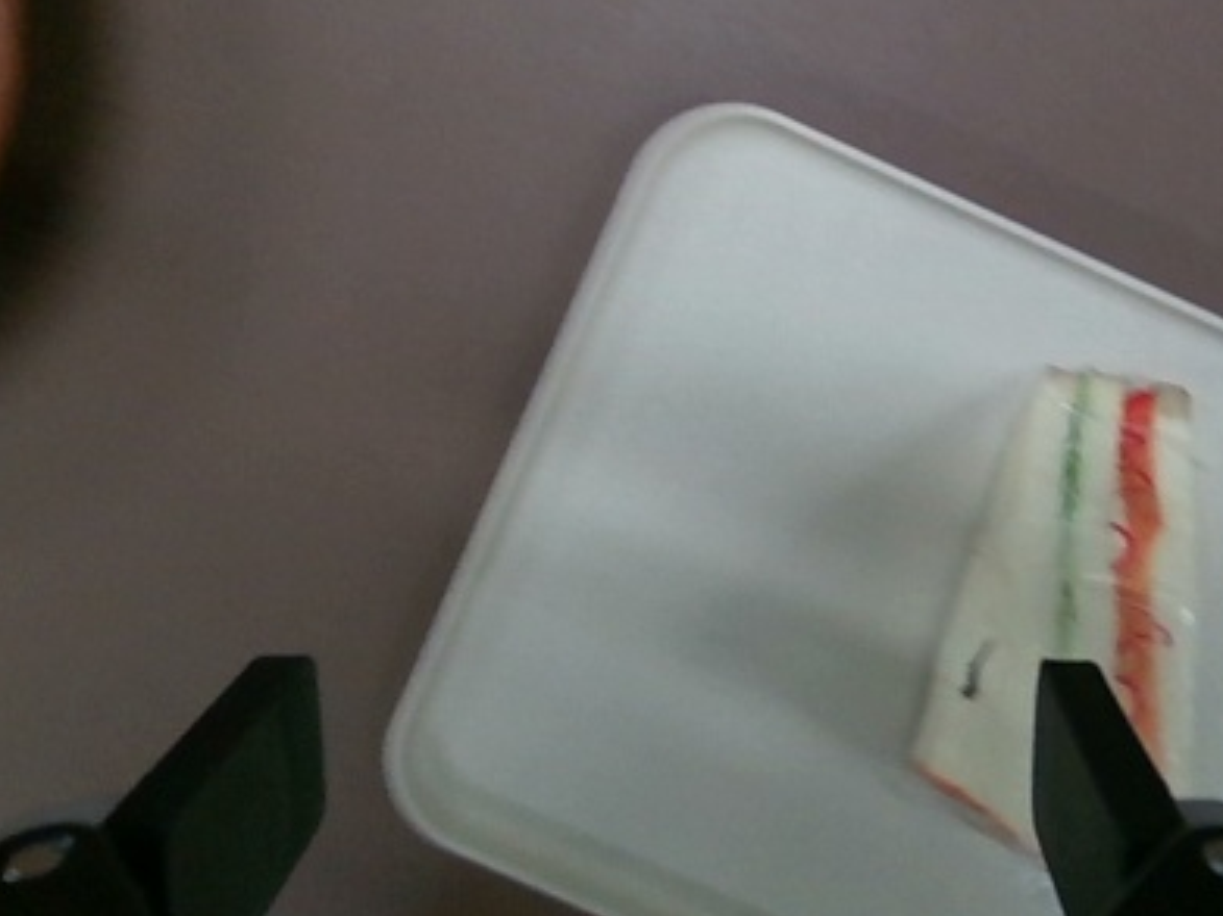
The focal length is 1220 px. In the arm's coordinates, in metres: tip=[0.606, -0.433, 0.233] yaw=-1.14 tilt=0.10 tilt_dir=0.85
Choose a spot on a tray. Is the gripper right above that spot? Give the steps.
Tray: pixel (711, 583)
Spot straight below the gripper: (767, 402)
Error right in the picture ≈ -0.020 m
Error up in the picture ≈ -0.059 m
Picture right, in the arm's axes = (cos(yaw), sin(yaw)) = (cos(-1.14), sin(-1.14)) = (0.418, -0.909)
Picture up, in the arm's axes = (-sin(yaw), cos(yaw)) = (0.909, 0.418)
Move = error right × picture right + error up × picture up = -0.020 × (0.418, -0.909) + (-0.059) × (0.909, 0.418) = (-0.062, -0.006) m
New position = tip + move = (0.606, -0.433) + (-0.062, -0.006) = (0.544, -0.439) m
Length of the move = √((-0.062)² + (-0.006)²) = 0.062 m
Lined up (within 0.02 m)? 0.062 ≥ 0.02, so no
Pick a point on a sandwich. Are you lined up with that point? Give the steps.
Sandwich: pixel (1080, 570)
Spot straight below the gripper: (767, 402)
Error right in the picture ≈ 0.097 m
Error up in the picture ≈ -0.051 m
Picture right, in the arm's axes = (cos(yaw), sin(yaw)) = (cos(-1.14), sin(-1.14)) = (0.418, -0.909)
Picture up, in the arm's axes = (-sin(yaw), cos(yaw)) = (0.909, 0.418)
Move = error right × picture right + error up × picture up = 0.097 × (0.418, -0.909) + (-0.051) × (0.909, 0.418) = (-0.006, -0.109) m
New position = tip + move = (0.606, -0.433) + (-0.006, -0.109) = (0.600, -0.542) m
Length of the move = √((-0.006)² + (-0.109)²) = 0.109 m
Lined up (within 0.02 m)? 0.109 ≥ 0.02, so no
